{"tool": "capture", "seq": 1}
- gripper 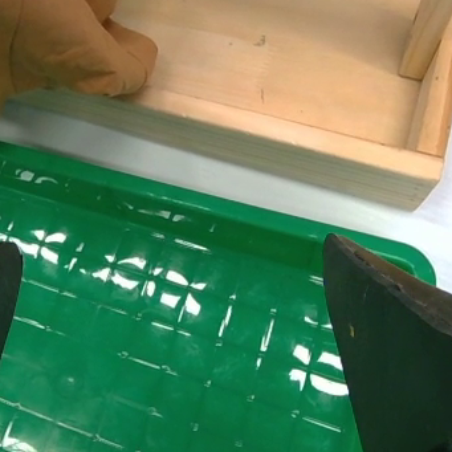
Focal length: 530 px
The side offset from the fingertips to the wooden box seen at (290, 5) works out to 9cm to the right.
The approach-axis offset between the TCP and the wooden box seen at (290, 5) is 29cm.
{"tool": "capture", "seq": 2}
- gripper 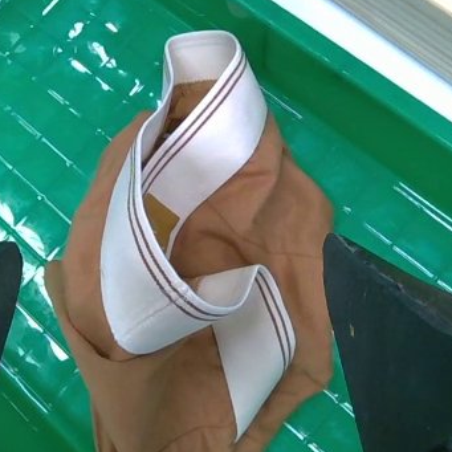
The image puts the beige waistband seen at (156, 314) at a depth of 18cm.
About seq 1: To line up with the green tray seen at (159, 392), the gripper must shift left.
